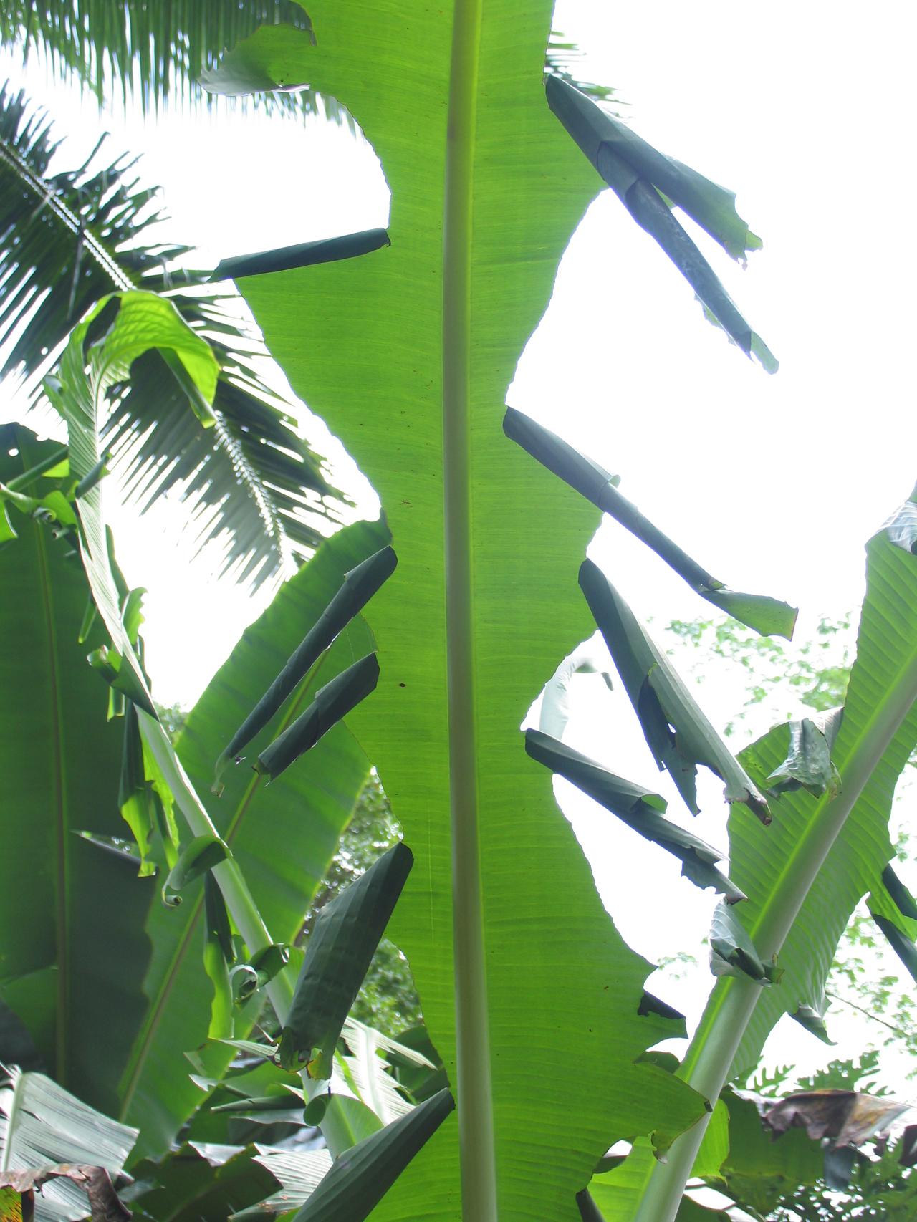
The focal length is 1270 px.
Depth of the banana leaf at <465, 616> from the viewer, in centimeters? 110.6
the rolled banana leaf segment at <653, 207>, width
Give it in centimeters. 5.5
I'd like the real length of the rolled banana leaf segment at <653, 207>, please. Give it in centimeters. 25.8
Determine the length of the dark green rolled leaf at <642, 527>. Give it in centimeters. 28.1
